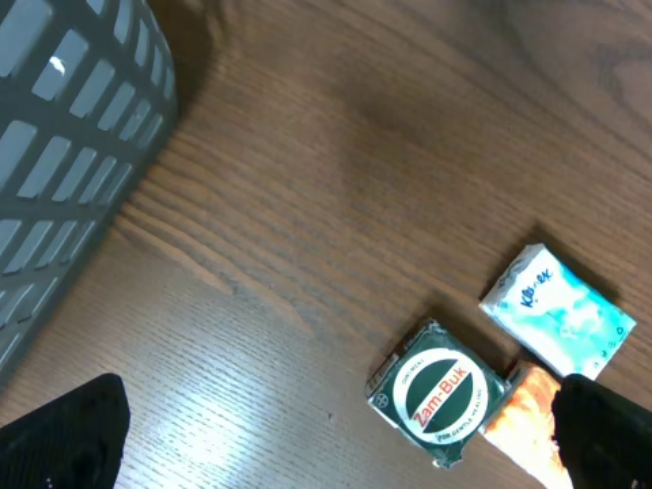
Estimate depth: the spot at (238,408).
284mm or so.
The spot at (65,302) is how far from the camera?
Its depth is about 287mm.
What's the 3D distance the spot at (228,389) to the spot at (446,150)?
210mm or so.
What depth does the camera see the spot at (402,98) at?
Estimated at 289mm.
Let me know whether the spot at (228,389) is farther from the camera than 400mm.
No.
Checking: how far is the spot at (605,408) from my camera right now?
76mm or so.
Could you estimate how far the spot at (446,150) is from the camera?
Maybe 288mm.
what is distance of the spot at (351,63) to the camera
Maybe 290mm.
